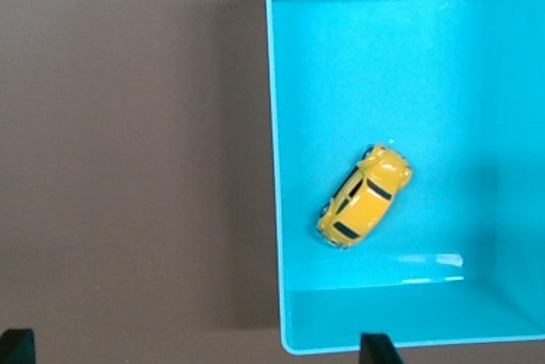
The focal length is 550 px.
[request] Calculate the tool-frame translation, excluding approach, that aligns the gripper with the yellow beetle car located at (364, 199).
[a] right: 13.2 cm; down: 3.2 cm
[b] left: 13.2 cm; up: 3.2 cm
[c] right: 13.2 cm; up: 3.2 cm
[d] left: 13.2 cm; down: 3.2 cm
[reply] a
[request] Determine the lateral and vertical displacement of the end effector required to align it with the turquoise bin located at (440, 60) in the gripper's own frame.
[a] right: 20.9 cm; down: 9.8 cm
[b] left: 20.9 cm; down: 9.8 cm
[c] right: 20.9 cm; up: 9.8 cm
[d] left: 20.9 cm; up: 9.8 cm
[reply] c
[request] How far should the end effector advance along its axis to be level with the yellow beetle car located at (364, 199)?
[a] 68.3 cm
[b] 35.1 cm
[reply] b
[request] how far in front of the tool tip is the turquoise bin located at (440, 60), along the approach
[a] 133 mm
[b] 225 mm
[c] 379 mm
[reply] c
